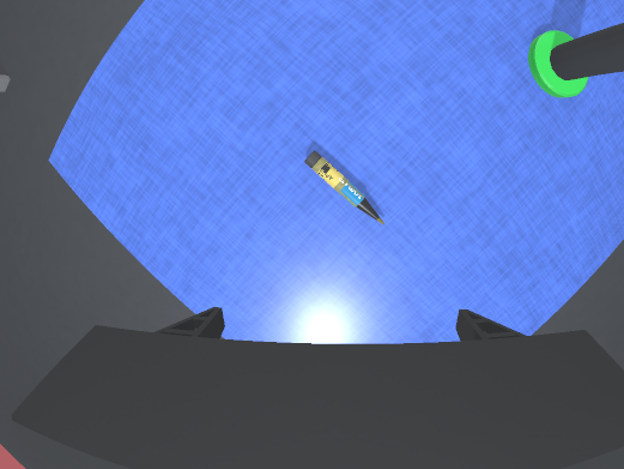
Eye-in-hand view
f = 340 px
Between the spot at (519, 104) and the spot at (37, 324), the greater distance from the camera belongs to the spot at (37, 324).
Measured point to point, the spot at (312, 41) and the marker near (340, 184) are 17.5 cm apart.
Looking at the marker near (340, 184) and the spot at (30, 262), what sits nearer the lens is the marker near (340, 184).
The distance between the camera and the spot at (446, 313) comes out to 42.4 cm.
Between the spot at (141, 310) and the spot at (312, 41), the lens is nearest to the spot at (312, 41).
From the viewpoint of this photo, the spot at (355, 0) is 33.3 cm away.
